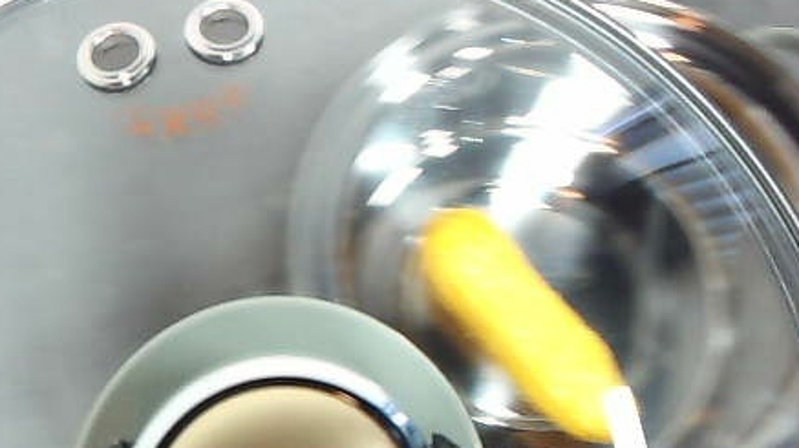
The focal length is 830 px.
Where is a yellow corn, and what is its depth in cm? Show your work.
Position in the image: (483, 284)
Edge pixels: (429, 223), (606, 420)
Span in pixels = √((606 - 429)² + (420 - 223)²) = 265 px
Real span ≈ 12.0 cm
Depth = focal length · real span / span in pixels = 830 · 12.0 / 265 = 37.6 cm
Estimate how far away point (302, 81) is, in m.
0.53
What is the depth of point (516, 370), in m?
0.37
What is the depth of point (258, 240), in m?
0.50
